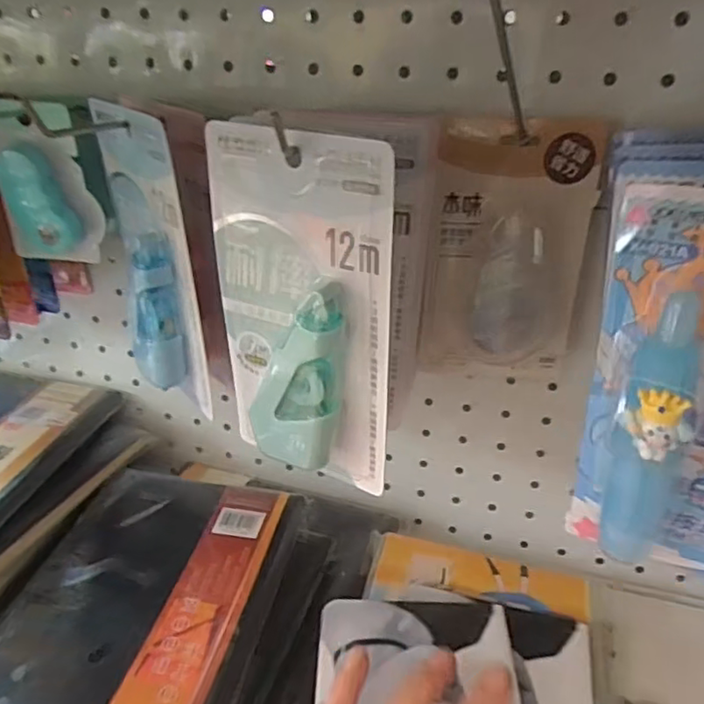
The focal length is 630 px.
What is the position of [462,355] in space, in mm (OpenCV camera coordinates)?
(62, 2, 349)

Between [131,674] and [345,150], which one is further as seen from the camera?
[131,674]

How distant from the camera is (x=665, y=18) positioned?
279mm

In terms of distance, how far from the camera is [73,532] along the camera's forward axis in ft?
1.288

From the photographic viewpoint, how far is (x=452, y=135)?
30.1cm

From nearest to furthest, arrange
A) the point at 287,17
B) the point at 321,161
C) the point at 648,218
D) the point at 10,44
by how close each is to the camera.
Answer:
the point at 648,218 < the point at 321,161 < the point at 287,17 < the point at 10,44

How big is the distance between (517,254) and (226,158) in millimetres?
155

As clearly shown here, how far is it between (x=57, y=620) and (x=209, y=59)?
12.19 inches

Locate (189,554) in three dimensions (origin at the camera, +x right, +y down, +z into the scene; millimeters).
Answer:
(-95, 119, 367)

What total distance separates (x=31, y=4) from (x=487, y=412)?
366 millimetres

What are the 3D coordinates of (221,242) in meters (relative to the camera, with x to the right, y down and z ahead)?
(-0.056, -0.047, 0.269)

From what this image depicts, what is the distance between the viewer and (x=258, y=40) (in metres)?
0.339

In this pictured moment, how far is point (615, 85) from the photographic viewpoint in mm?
296

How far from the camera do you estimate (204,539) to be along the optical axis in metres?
0.374

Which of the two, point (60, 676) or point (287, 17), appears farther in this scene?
point (287, 17)

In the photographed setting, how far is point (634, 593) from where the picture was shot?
15.01 inches

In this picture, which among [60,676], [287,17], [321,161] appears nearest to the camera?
[321,161]

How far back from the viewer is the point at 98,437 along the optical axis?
1.512 ft

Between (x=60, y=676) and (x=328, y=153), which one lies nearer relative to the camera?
(x=328, y=153)

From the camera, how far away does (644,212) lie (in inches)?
8.09

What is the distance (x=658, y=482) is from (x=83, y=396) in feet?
1.326

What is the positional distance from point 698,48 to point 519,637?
298 millimetres
